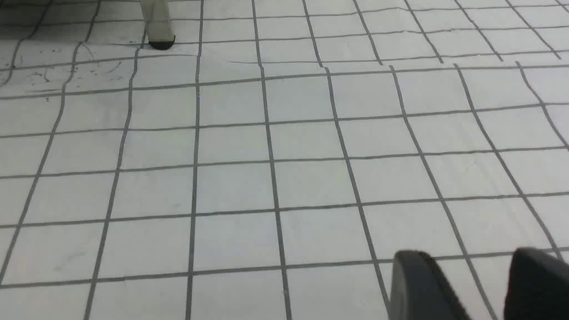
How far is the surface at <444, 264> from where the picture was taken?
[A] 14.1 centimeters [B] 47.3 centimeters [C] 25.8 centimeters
C
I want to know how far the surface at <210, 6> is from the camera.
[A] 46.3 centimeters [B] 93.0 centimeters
A
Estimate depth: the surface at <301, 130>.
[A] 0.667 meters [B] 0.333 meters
B
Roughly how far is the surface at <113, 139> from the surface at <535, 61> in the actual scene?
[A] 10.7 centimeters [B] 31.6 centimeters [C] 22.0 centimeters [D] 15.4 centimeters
B
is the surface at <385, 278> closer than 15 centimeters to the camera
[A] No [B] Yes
A
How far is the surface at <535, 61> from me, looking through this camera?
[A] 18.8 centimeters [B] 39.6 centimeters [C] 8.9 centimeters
B
